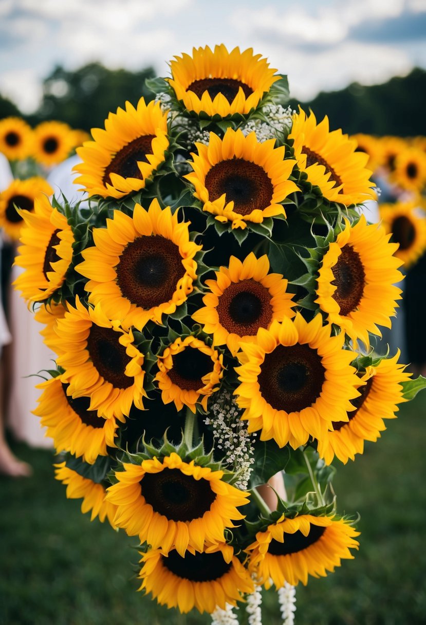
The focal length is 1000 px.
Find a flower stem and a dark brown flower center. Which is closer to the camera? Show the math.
Flower stem: at (314, 480), depth ~ 106.4 cm
Dark brown flower center: at (177, 494), depth ~ 96.4 cm
Depths: 96.4 < 106.4
Closer to the camera: dark brown flower center
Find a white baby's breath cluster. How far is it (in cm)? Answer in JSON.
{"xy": [232, 436], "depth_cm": 96.8}
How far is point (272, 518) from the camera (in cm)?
100.6
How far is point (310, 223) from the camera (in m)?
0.990
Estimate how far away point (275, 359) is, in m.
0.948
